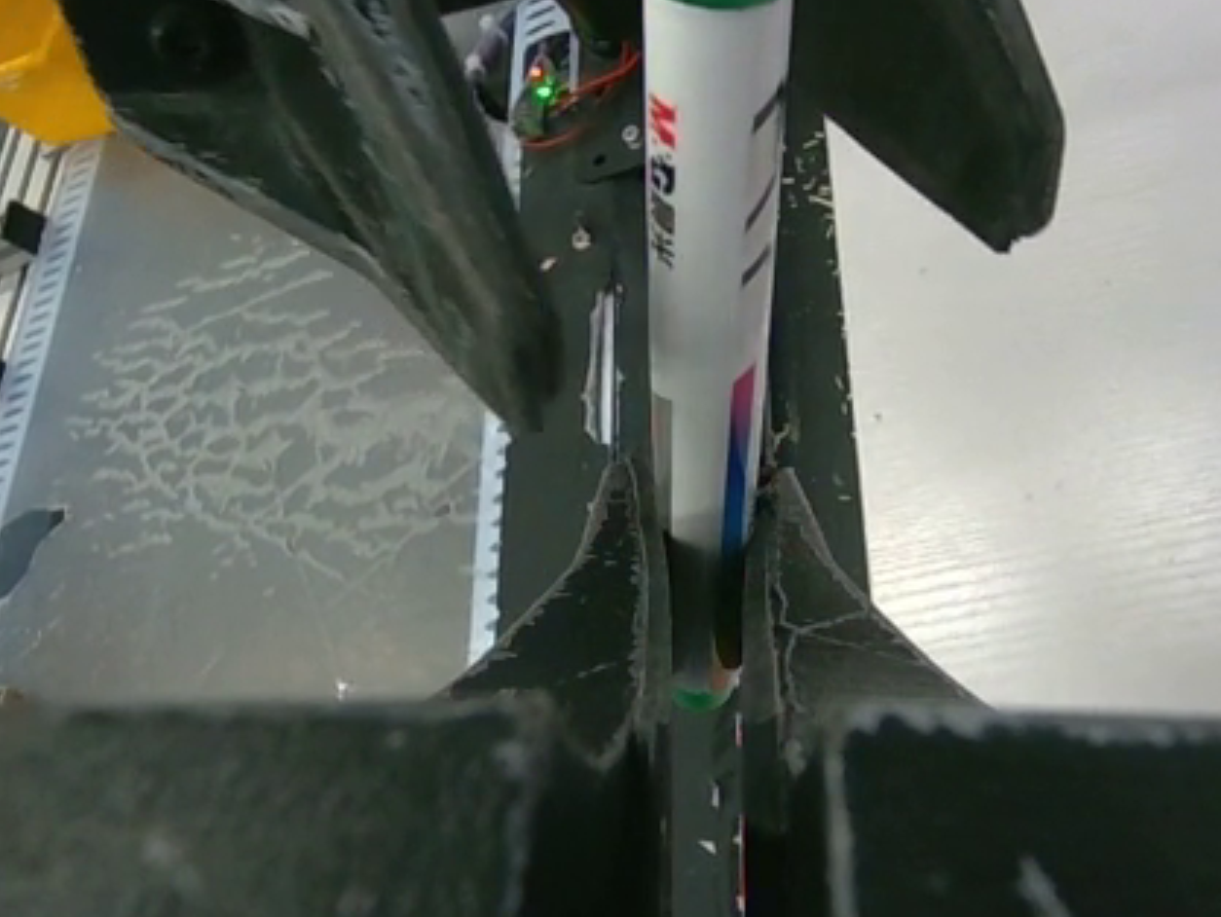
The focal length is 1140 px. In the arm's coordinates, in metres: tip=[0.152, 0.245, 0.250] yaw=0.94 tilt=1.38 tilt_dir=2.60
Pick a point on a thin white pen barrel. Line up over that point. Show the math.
Thin white pen barrel: pixel (714, 59)
Where the gripper would land: (716, 482)
Error right in the picture: about 0.036 m
Error up in the picture: about -0.002 m
Picture right, in the arm's axes = (cos(yaw), sin(yaw)) = (cos(0.94), sin(0.94)) = (0.590, 0.808)
Picture up, in the arm's axes = (-sin(yaw), cos(yaw)) = (-0.808, 0.590)
Move = error right * picture right + error up * picture up = 0.036 * (0.590, 0.808) + (-0.002) * (-0.808, 0.590) = (0.023, 0.028) m
New position = tip + move = (0.152, 0.245) + (0.023, 0.028) = (0.175, 0.273) m
Distance to move = sqrt(0.023^2 + 0.028^2) = 0.036 m
Lined up already (within 0.02 m)? 0.036 >= 0.02, so no
